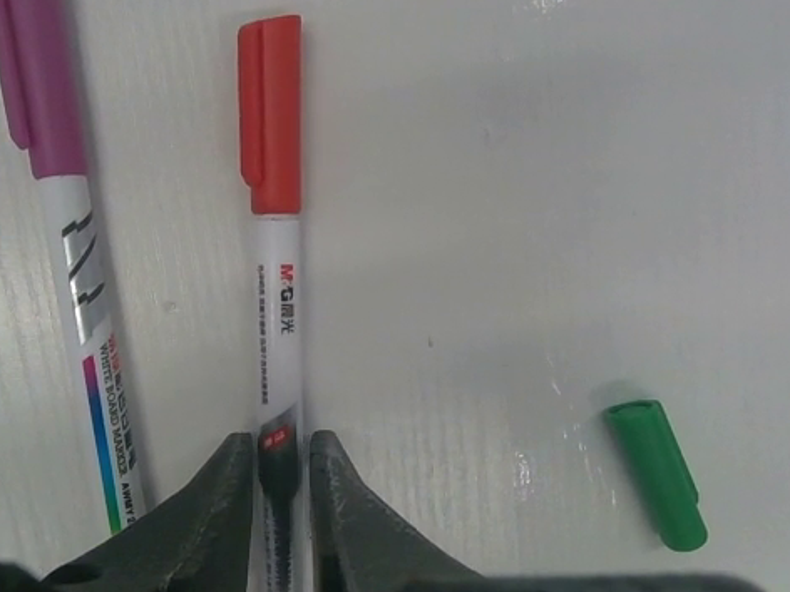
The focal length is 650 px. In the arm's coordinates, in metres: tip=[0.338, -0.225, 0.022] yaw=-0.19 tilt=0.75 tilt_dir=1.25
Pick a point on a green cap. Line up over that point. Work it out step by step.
Green cap: at (641, 430)
Where the gripper would land: (281, 444)
Gap right in the image ≈ 0.086 m
Gap up in the image ≈ 0.001 m
Image right, in the arm's axes = (cos(yaw), sin(yaw)) = (cos(-0.19), sin(-0.19)) = (0.982, -0.189)
Image up, in the arm's axes = (-sin(yaw), cos(yaw)) = (0.189, 0.982)
Move = gap right × image right + gap up × image up = 0.086 × (0.982, -0.189) + 0.001 × (0.189, 0.982) = (0.085, -0.015) m
Goal = tip + move = (0.338, -0.225) + (0.085, -0.015) = (0.423, -0.240) m
Distance to move = √(0.085² + (-0.015)²) = 0.086 m
Already lined up (within 0.02 m)? 0.086 ≥ 0.02, so no
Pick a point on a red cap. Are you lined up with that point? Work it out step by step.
Red cap: at (270, 44)
Where the gripper would land: (281, 444)
Gap right in the image ≈ -0.004 m
Gap up in the image ≈ 0.085 m
Image right, in the arm's axes = (cos(yaw), sin(yaw)) = (cos(-0.19), sin(-0.19)) = (0.982, -0.189)
Image up, in the arm's axes = (-sin(yaw), cos(yaw)) = (0.189, 0.982)
Move = gap right × image right + gap up × image up = -0.004 × (0.982, -0.189) + 0.085 × (0.189, 0.982) = (0.012, 0.084) m
Goal = tip + move = (0.338, -0.225) + (0.012, 0.084) = (0.350, -0.141) m
Distance to move = √(0.012² + 0.084²) = 0.085 m
Lined up (within 0.02 m)? 0.085 ≥ 0.02, so no
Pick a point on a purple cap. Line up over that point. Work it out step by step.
Purple cap: at (25, 10)
Where the gripper would land: (281, 444)
Gap right in the image ≈ -0.051 m
Gap up in the image ≈ 0.089 m
Image right, in the arm's axes = (cos(yaw), sin(yaw)) = (cos(-0.19), sin(-0.19)) = (0.982, -0.189)
Image up, in the arm's axes = (-sin(yaw), cos(yaw)) = (0.189, 0.982)
Move = gap right × image right + gap up × image up = -0.051 × (0.982, -0.189) + 0.089 × (0.189, 0.982) = (-0.033, 0.097) m
Goal = tip + move = (0.338, -0.225) + (-0.033, 0.097) = (0.305, -0.128) m
Distance to move = √((-0.033)² + 0.097²) = 0.102 m
Already lined up (within 0.02 m)? 0.102 ≥ 0.02, so no
